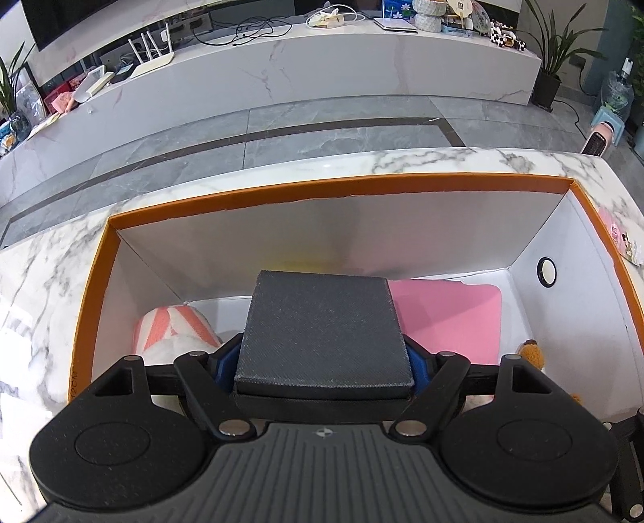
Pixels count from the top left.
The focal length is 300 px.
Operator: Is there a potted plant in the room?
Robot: Yes, there is a potted plant on the floor near the TV stand.
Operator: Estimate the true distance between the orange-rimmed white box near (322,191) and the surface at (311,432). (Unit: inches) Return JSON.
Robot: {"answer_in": 4.4}
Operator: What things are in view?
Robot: Gripper, dark grey block, open box, striped item, pink item, marble table, router, plants
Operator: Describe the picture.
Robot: A black gripper is over an open white box with an orange rim on a marble table, with a dark grey block in front of it and a white marble-look TV stand in the background.
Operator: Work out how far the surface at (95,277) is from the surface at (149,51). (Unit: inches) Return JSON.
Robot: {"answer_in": 54.8}
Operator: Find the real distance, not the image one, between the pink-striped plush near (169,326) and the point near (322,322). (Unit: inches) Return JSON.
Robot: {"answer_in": 3.2}
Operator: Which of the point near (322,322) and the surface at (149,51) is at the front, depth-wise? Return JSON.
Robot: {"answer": "point near (322,322)"}
